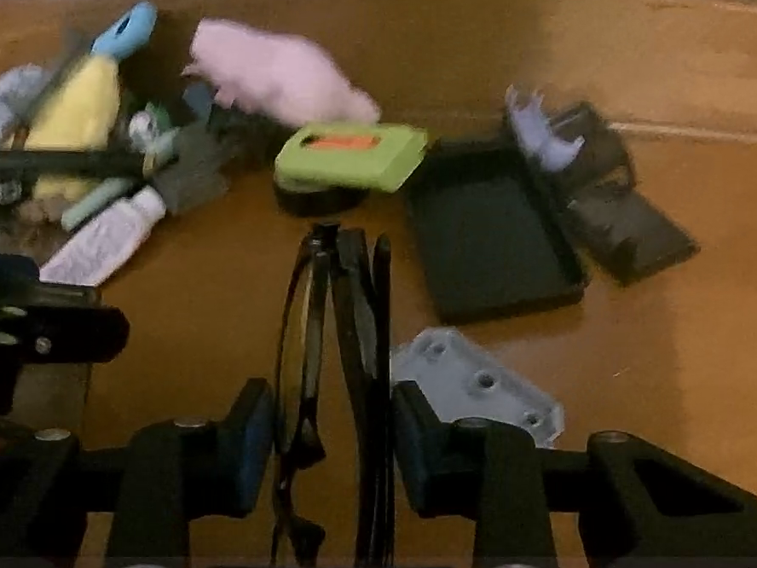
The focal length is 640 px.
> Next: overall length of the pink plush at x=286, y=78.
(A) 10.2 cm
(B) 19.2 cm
(A)
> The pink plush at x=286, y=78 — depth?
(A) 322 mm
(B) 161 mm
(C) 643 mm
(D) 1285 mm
(A)
